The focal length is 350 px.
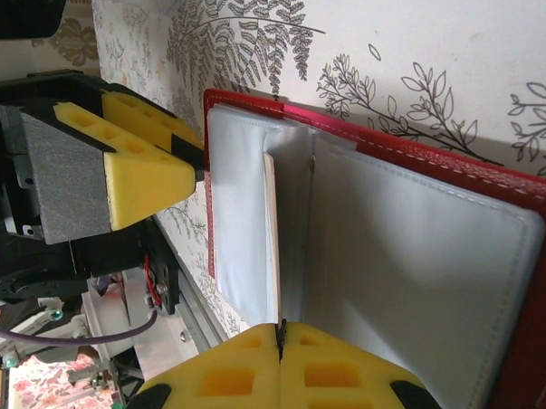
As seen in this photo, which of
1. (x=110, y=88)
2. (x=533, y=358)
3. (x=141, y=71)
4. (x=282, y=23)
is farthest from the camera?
(x=141, y=71)

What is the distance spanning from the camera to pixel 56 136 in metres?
0.135

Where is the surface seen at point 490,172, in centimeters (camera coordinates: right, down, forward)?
(4.3, -0.6, 6.8)

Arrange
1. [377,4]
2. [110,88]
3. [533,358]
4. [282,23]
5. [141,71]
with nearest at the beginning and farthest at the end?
[533,358], [377,4], [282,23], [110,88], [141,71]

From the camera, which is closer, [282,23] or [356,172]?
[356,172]

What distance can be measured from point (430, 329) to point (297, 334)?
0.104 feet

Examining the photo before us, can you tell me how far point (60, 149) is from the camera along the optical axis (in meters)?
0.137

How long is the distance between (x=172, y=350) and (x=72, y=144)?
33.8 cm

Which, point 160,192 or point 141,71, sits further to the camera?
point 141,71

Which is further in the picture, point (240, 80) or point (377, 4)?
point (240, 80)

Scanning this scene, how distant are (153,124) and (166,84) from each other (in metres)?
0.086

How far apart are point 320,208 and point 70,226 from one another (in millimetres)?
111

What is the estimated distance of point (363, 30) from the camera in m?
0.092

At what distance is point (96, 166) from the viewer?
13.9 centimetres

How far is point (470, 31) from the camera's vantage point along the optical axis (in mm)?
69

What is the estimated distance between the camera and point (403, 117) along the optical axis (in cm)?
8.6

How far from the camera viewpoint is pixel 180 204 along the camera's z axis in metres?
0.274

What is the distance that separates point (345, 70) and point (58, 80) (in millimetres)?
146

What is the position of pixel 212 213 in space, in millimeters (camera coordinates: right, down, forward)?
(-33, 5, 190)

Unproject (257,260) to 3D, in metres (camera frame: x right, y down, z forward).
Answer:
(-0.006, 0.023, 0.147)

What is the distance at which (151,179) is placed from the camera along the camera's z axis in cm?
15.0

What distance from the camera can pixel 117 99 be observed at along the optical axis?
179mm

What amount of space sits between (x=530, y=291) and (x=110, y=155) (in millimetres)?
136
